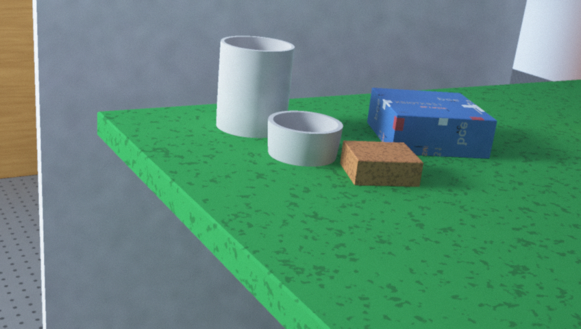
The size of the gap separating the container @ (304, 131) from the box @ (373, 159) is 0.2 inches.
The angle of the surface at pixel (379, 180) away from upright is 0°.
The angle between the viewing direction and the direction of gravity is 70°.
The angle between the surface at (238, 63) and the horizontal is 90°.
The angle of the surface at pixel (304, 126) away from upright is 5°.
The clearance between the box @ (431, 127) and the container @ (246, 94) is 4.2 inches.
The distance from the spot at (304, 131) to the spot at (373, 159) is 2.9 inches.
